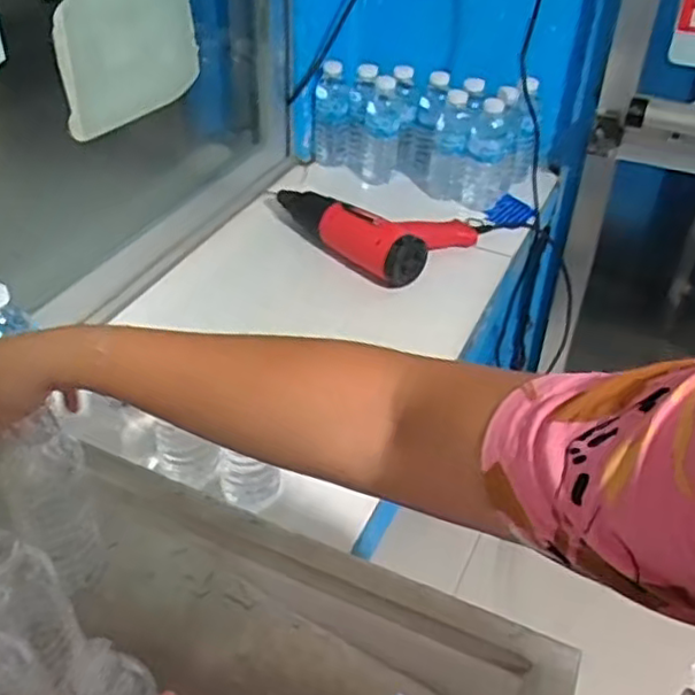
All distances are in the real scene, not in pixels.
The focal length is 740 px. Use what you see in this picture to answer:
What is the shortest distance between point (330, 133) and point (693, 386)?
105.4 cm

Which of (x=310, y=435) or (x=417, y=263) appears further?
(x=417, y=263)

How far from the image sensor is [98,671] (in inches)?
15.49

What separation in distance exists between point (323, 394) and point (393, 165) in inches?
34.66

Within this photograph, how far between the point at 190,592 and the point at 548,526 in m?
0.38

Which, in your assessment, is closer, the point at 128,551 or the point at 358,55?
the point at 128,551

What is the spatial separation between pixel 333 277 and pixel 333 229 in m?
0.10

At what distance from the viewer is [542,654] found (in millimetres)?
588

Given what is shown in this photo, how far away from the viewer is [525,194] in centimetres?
122.7

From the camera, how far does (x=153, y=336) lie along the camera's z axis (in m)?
0.46

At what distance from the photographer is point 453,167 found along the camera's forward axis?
1162 millimetres

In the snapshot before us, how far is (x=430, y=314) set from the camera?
1.13 meters

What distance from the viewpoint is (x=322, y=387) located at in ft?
1.33

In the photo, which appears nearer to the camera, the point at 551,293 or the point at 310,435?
the point at 310,435

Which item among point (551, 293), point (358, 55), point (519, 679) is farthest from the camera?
point (551, 293)

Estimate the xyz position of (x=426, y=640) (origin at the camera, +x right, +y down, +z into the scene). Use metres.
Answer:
(0.062, 0.230, 0.598)

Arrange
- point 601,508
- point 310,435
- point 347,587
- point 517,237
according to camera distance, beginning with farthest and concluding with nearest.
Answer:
point 517,237 → point 347,587 → point 310,435 → point 601,508

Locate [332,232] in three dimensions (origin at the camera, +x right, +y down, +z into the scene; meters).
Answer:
(-0.021, -0.159, 1.023)

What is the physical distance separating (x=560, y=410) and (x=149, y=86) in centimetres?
72.4

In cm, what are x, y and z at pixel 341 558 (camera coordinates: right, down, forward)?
(-0.5, 18.1, 64.9)

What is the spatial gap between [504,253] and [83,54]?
2.065 ft

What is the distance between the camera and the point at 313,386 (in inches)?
16.02

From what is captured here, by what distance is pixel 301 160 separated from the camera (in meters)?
1.29
